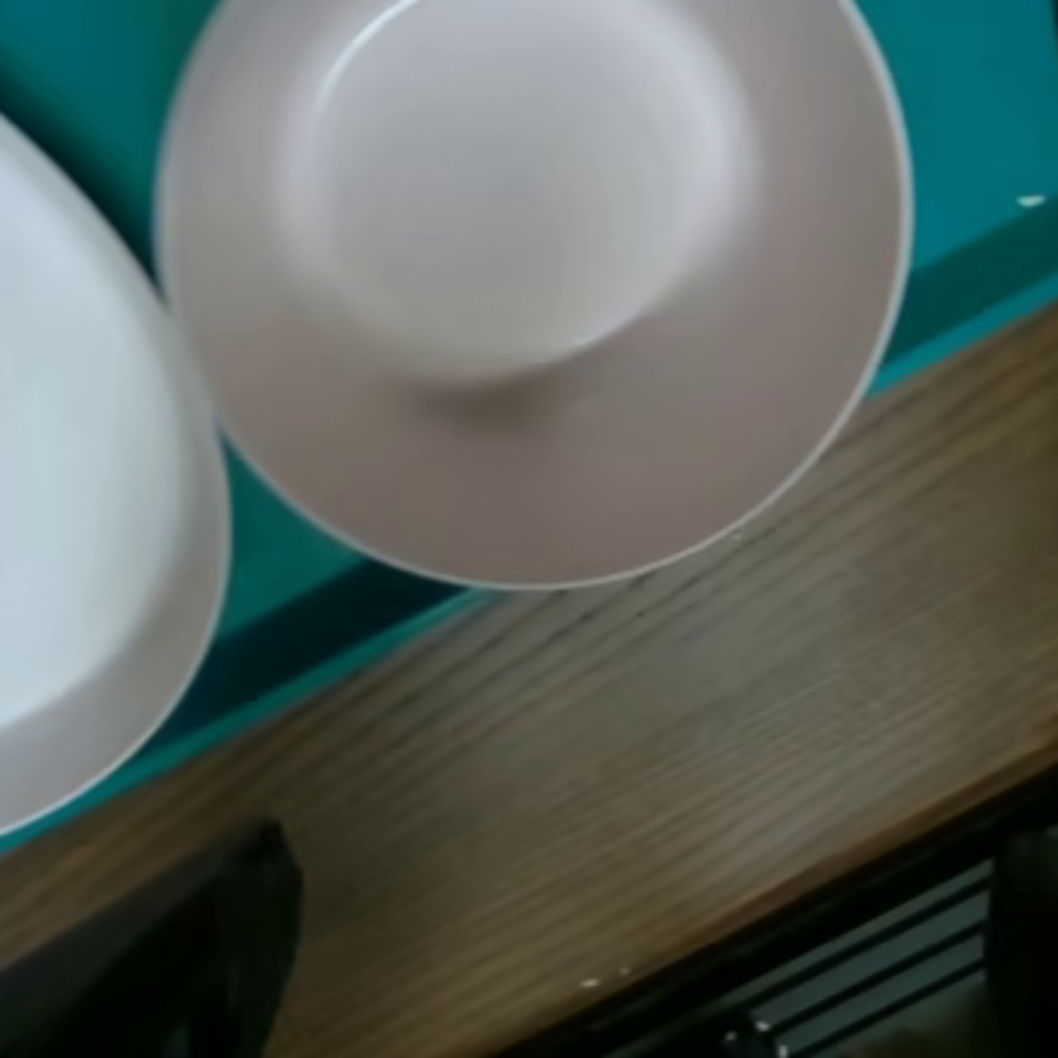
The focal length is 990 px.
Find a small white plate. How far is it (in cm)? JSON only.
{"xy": [539, 185], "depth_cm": 19.3}
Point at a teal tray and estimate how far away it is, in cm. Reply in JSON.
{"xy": [61, 46], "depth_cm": 16.8}
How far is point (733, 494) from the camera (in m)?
0.189
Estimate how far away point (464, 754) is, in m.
0.265
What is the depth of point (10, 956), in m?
0.265
